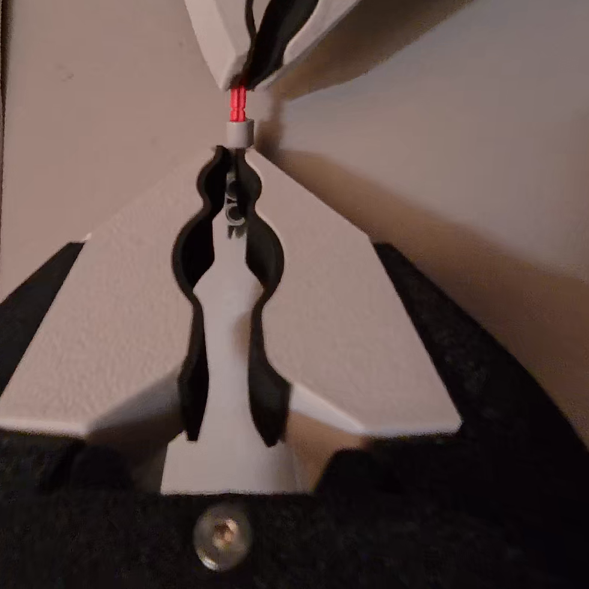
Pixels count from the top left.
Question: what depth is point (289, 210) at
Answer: about 4.2in

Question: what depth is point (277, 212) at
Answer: about 4.1in

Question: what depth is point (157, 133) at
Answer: about 6.5in

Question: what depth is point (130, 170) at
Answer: about 6.6in

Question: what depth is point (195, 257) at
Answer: about 4.0in

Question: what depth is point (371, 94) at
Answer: about 5.7in

